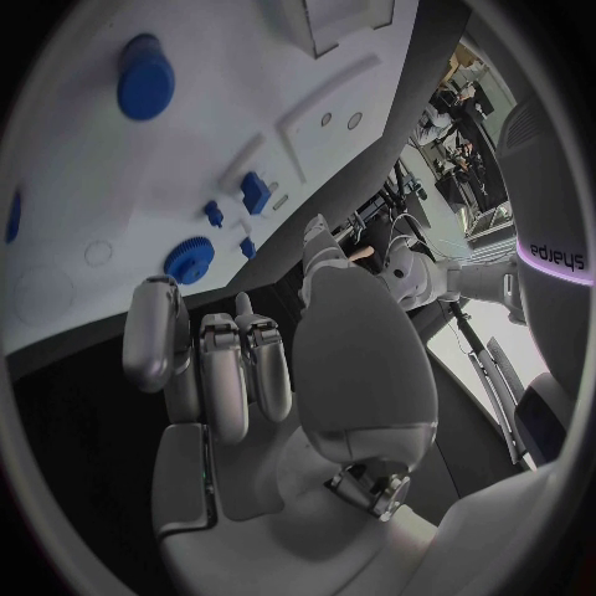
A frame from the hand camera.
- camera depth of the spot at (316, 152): 0.161 m
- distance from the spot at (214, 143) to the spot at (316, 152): 0.118 m
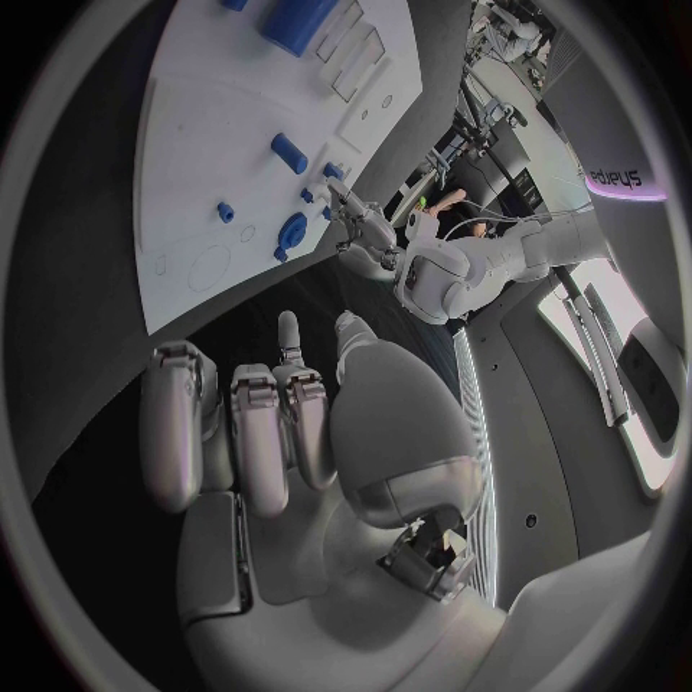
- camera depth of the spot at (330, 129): 0.187 m
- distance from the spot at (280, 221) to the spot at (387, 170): 0.367 m
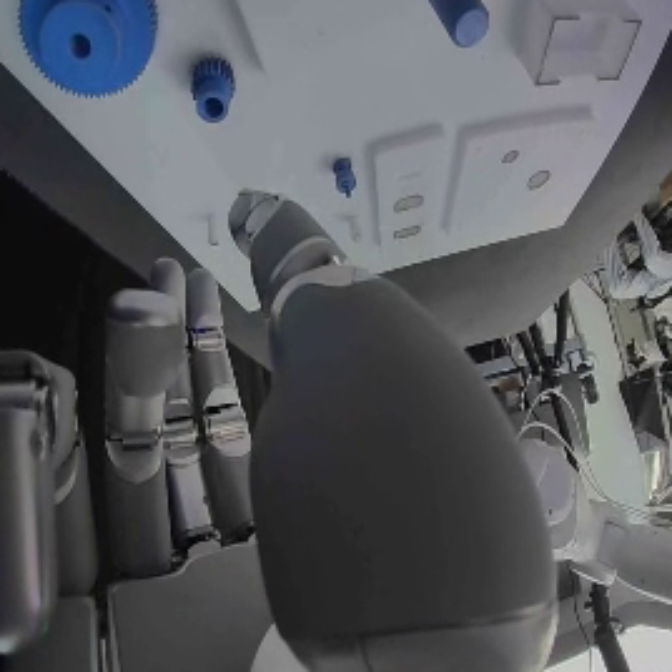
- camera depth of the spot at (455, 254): 0.375 m
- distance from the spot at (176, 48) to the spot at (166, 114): 0.034 m
